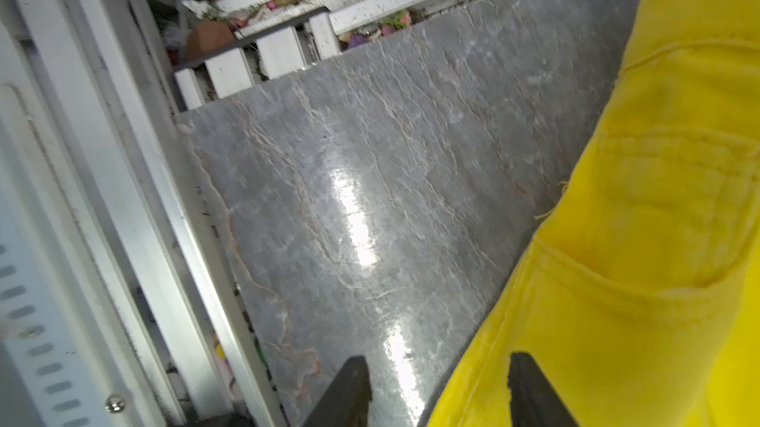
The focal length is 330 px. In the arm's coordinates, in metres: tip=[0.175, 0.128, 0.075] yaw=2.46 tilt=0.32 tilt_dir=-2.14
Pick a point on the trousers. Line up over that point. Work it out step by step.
Trousers: at (698, 201)
Spot straight below the gripper: (434, 274)
Error right in the picture ≈ 0.077 m
Error up in the picture ≈ 0.045 m
Picture right, in the arm's axes = (cos(yaw), sin(yaw)) = (cos(2.46), sin(2.46)) = (-0.777, 0.630)
Picture up, in the arm's axes = (-sin(yaw), cos(yaw)) = (-0.630, -0.777)
Move = error right * picture right + error up * picture up = 0.077 * (-0.777, 0.630) + 0.045 * (-0.630, -0.777) = (-0.088, 0.014) m
New position = tip + move = (0.175, 0.128) + (-0.088, 0.014) = (0.087, 0.142) m
Distance to move = sqrt((-0.088)^2 + 0.014^2) = 0.089 m
Lined up before moving (within 0.02 m)? 0.089 >= 0.02, so no
